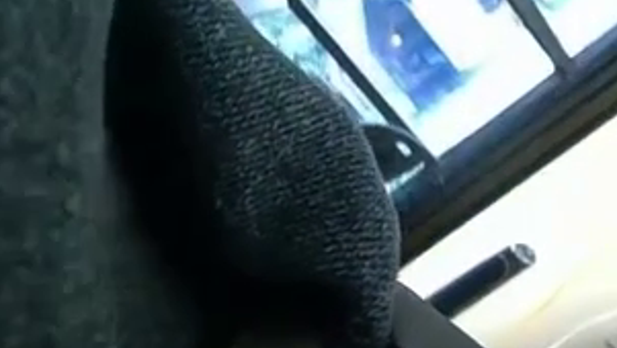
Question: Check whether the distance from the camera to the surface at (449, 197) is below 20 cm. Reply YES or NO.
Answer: NO

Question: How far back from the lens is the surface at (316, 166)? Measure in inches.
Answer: The surface at (316, 166) lies at roughly 3.3 in from the camera.

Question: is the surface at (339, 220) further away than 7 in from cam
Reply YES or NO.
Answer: NO

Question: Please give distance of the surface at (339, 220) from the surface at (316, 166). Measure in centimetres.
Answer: Between the surface at (339, 220) and the surface at (316, 166), the distance is 0.7 cm.

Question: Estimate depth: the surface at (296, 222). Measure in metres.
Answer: From the lens, the surface at (296, 222) is about 0.084 m away.

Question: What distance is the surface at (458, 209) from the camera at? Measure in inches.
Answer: In camera coordinates, the surface at (458, 209) has a depth of 23.6 in.

